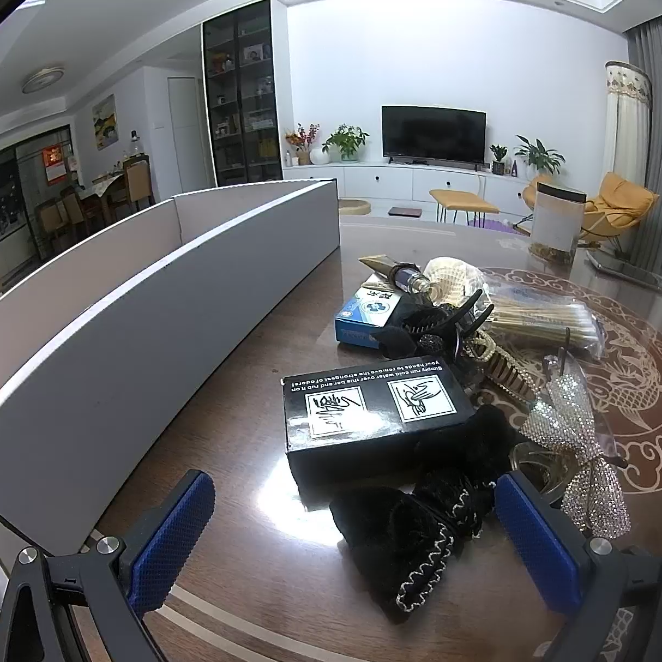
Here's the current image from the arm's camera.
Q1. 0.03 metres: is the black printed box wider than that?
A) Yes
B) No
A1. A

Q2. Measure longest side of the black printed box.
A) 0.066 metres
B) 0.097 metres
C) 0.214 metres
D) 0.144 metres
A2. B

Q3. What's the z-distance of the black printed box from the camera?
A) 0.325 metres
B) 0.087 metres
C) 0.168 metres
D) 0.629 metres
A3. C

